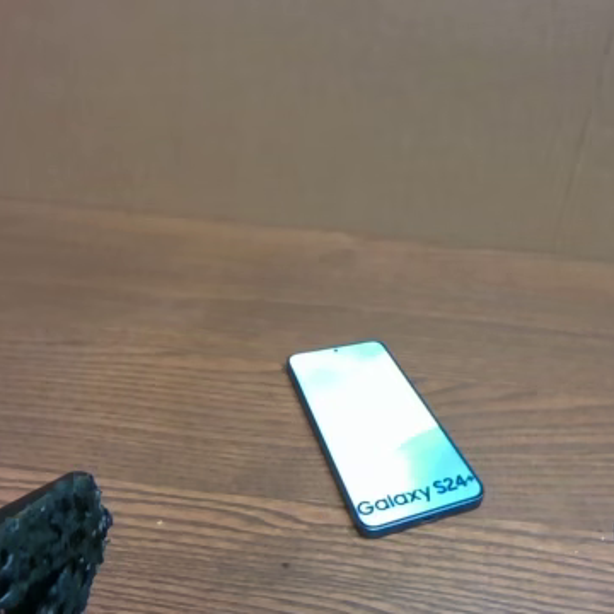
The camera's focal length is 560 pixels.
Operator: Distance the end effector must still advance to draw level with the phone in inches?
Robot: The along-axis distance from the fingertips to the phone works out to 6.6 inches.
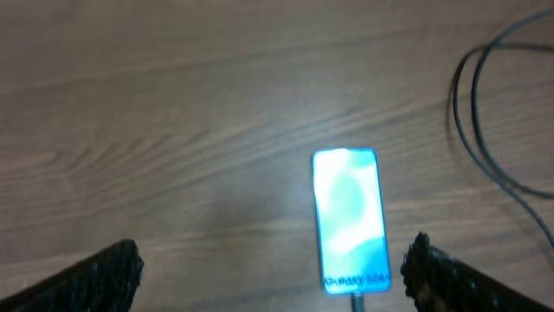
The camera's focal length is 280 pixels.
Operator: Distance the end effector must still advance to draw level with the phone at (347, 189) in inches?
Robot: The along-axis distance from the fingertips to the phone works out to 8.0 inches.
